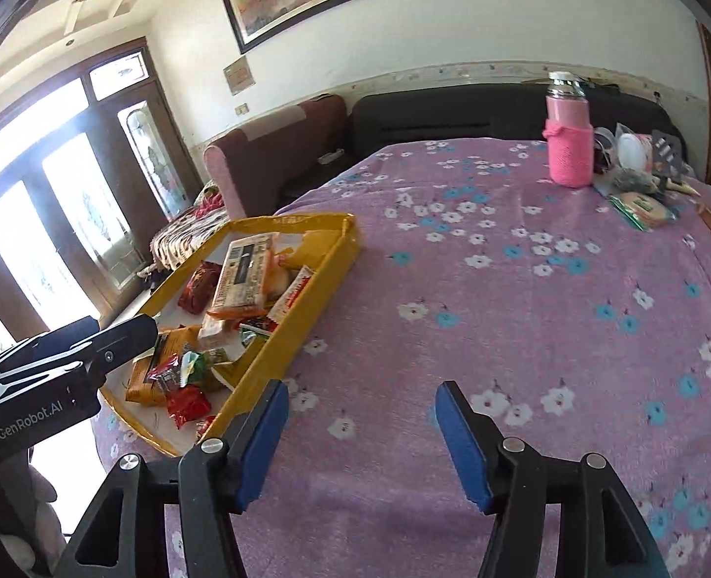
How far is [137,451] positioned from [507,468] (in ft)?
0.975

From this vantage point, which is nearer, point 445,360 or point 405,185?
point 445,360

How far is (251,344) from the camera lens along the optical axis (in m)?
0.235

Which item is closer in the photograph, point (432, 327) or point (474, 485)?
point (474, 485)

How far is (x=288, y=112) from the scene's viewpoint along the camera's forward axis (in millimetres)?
1443

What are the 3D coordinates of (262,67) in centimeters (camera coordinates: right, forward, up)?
(-71.7, 181.2, 172.8)

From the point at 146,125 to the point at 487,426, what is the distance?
359.0 centimetres

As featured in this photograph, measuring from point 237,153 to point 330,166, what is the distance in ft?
1.739

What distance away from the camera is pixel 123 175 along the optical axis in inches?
86.19

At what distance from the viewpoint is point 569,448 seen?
134 millimetres

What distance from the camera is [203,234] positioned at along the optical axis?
1.814 meters

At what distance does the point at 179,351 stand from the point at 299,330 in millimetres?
129

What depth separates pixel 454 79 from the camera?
1.343 meters

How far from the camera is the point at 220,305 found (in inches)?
11.07

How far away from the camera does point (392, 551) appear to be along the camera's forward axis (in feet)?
0.392

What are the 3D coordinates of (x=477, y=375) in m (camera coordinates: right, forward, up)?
(0.088, 0.200, -0.061)

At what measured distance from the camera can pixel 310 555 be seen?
0.124 meters

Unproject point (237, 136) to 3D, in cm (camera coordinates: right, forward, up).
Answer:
(-55.0, 121.9, 72.1)

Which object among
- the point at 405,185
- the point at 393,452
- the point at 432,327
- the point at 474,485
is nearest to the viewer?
the point at 474,485

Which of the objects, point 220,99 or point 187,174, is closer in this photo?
point 220,99

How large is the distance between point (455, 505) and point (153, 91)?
12.404 feet

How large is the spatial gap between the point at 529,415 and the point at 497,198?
0.303 metres

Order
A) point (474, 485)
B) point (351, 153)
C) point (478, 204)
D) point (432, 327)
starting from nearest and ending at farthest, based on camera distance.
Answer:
point (474, 485) → point (432, 327) → point (478, 204) → point (351, 153)
